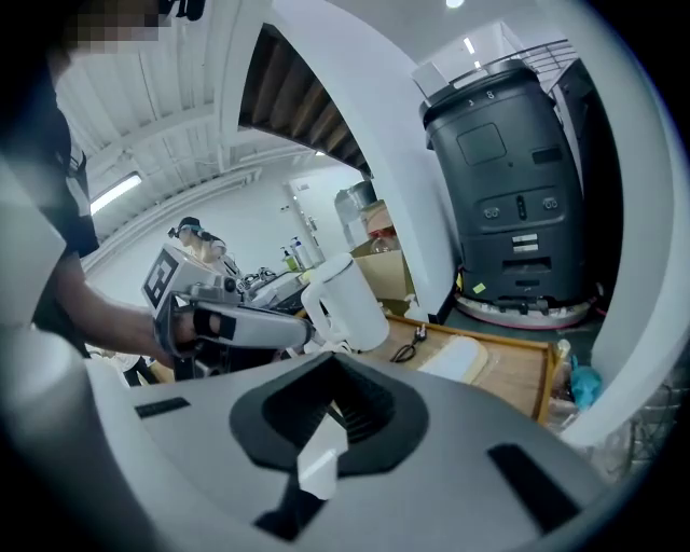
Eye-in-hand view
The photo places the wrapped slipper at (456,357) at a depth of 0.27 m.
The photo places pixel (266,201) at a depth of 2.86 m.
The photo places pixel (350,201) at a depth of 1.82 m.
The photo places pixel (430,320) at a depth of 0.80 m.
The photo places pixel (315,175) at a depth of 3.31 m.
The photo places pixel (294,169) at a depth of 3.09 m.
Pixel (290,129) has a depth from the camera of 1.69 m.
